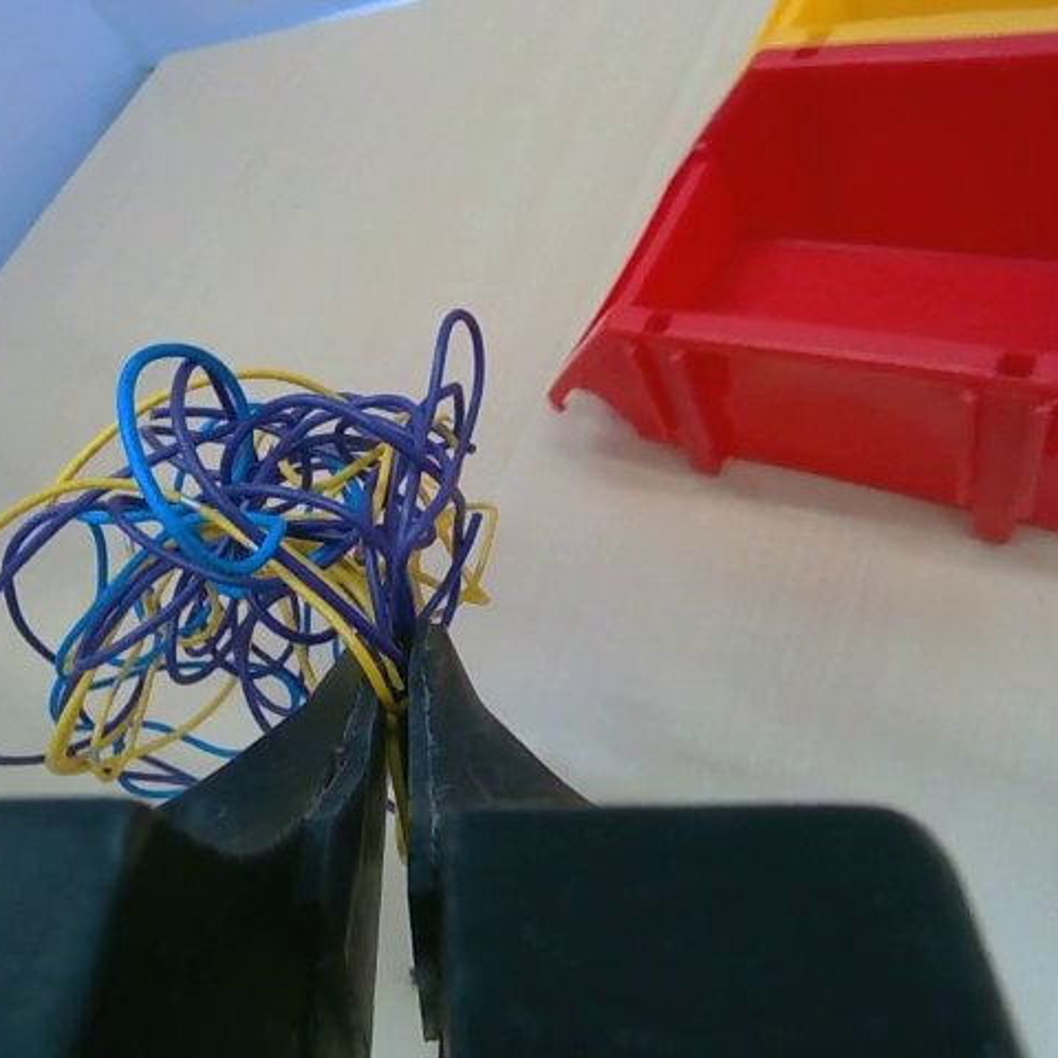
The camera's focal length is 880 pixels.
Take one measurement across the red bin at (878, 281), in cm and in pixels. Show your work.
Real span ≈ 13.3 cm
Edge pixels: (843, 47), (843, 477)
Span in the image = 477 - 47 = 430 px
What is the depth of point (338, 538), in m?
0.140
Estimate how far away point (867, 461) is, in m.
0.263
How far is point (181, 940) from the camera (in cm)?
3.8
